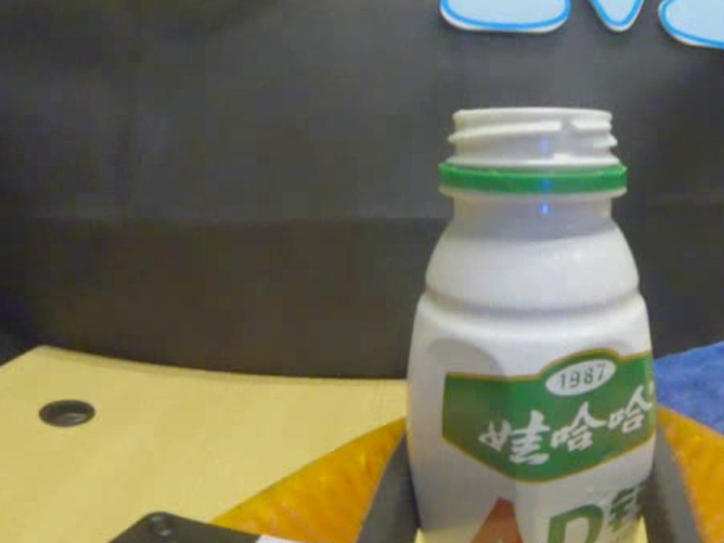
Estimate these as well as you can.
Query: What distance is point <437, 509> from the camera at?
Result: about 10.6 centimeters
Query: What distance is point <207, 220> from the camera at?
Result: about 48.0 centimeters
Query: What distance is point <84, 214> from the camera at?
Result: about 49.1 centimeters
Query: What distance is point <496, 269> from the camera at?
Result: about 8.7 centimeters
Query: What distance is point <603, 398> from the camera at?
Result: about 8.5 centimeters
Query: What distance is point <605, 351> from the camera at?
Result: about 8.3 centimeters
